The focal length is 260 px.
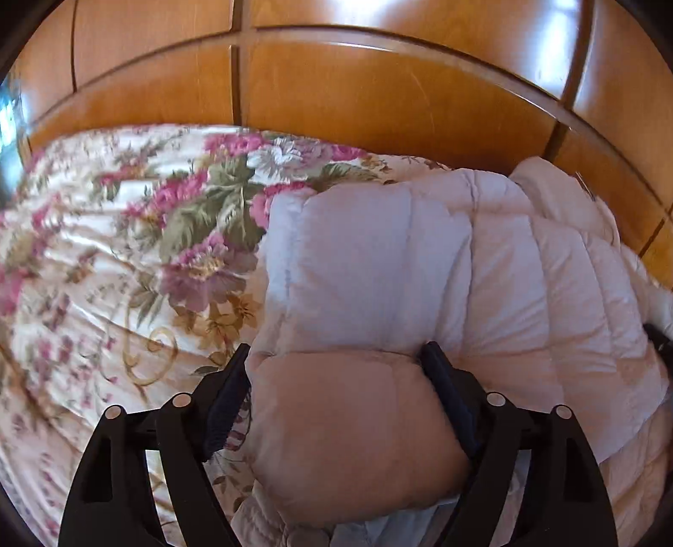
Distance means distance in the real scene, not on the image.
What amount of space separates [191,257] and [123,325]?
61 mm

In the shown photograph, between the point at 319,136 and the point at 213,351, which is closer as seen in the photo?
the point at 213,351

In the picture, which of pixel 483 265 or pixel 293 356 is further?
pixel 483 265

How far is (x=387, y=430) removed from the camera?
0.221 feet

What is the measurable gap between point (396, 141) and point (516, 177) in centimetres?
14.2

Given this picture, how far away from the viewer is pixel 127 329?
11.0 cm

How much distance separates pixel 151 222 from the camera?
0.164 meters

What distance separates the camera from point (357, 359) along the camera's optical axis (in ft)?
0.287

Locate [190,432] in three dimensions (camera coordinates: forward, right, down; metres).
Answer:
(0.057, -0.042, 0.045)

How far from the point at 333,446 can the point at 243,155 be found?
0.757 ft

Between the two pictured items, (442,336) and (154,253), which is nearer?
(442,336)

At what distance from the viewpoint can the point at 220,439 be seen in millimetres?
64

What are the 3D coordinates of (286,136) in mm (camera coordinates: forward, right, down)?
(242, -52, -142)

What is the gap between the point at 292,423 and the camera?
6.5 cm

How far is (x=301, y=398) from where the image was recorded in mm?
71

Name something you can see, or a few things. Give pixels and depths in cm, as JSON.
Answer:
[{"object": "pale pink quilted puffer jacket", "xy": [422, 269], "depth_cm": 11.0}, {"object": "floral bedspread", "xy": [125, 252], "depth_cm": 14.5}]

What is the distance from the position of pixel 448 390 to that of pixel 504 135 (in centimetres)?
30.5

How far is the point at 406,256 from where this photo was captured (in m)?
0.108
